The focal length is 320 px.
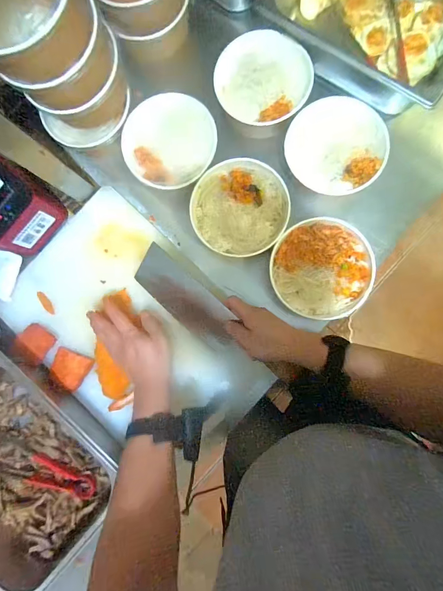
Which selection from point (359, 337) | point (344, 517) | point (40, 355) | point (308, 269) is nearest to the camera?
point (344, 517)

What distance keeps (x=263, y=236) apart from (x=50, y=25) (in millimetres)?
377

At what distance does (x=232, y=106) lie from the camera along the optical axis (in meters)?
0.537

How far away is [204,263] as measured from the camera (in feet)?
1.916

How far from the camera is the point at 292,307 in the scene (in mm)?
511

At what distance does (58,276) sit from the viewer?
57.8 cm

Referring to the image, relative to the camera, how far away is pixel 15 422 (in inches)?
23.10

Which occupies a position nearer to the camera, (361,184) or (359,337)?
(361,184)

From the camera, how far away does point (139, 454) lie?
0.377 m

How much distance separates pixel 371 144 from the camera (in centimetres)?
51.1

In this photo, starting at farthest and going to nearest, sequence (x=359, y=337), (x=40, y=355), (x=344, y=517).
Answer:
1. (x=359, y=337)
2. (x=40, y=355)
3. (x=344, y=517)

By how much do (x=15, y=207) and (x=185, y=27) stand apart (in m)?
0.436

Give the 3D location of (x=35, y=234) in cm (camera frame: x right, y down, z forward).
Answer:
(-32.5, -10.7, 55.4)

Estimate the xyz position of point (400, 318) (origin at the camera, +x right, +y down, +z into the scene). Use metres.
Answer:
(0.772, 0.099, 1.366)

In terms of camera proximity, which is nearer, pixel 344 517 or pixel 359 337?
pixel 344 517

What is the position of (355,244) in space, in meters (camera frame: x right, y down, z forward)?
(0.214, -0.082, 0.507)

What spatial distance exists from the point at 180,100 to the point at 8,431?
25.95 inches

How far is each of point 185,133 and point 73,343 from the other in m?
0.420

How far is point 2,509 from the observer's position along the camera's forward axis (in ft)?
1.792

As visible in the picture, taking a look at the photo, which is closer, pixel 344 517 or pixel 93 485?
pixel 344 517

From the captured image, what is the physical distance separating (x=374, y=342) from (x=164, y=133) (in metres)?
1.273

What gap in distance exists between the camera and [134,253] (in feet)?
1.899

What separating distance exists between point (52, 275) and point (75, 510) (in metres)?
0.404
